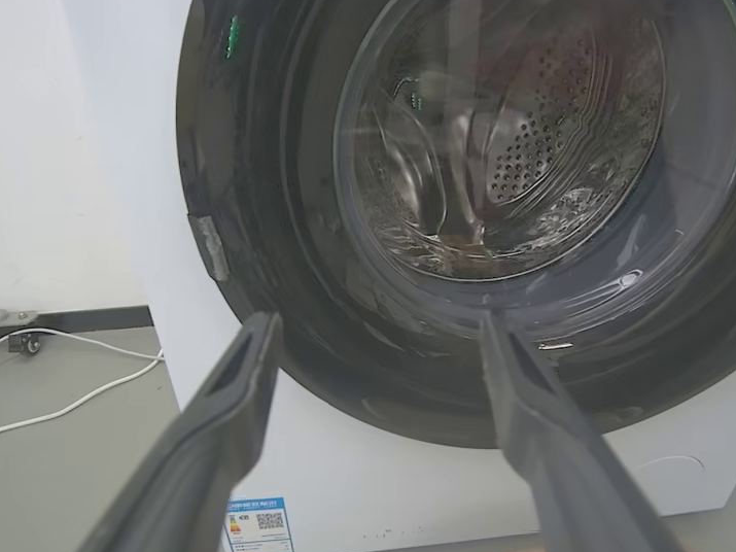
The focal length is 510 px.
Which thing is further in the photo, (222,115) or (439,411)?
(439,411)

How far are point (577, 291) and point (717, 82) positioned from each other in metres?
0.189

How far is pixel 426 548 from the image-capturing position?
609 mm

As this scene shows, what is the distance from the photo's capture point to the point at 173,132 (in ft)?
1.124

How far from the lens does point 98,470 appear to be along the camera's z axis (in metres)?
0.783

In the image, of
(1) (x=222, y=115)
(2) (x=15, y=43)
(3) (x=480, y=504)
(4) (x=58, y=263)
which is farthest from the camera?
(4) (x=58, y=263)

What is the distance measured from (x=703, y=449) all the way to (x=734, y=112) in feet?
1.272

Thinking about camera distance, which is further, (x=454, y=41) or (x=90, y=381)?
(x=90, y=381)

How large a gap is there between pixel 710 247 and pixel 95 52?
46.1 centimetres

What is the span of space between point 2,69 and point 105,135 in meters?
0.732

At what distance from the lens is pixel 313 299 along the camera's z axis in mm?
380

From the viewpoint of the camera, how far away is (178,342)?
1.387ft

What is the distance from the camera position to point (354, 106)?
35.0cm

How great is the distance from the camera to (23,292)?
1.091 m

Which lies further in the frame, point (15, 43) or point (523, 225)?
point (15, 43)

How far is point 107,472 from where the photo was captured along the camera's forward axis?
77.6cm

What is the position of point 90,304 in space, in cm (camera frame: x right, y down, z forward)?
(-60.3, 6.2, 112.1)

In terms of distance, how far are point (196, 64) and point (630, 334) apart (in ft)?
1.264

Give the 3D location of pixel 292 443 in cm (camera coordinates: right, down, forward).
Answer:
(-7.2, 16.2, 49.0)

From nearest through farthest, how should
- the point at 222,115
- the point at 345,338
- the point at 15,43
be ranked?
the point at 222,115
the point at 345,338
the point at 15,43

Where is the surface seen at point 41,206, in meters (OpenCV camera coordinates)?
(-0.630, -0.135, 1.002)

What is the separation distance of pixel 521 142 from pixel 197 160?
0.253m

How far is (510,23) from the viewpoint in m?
0.357
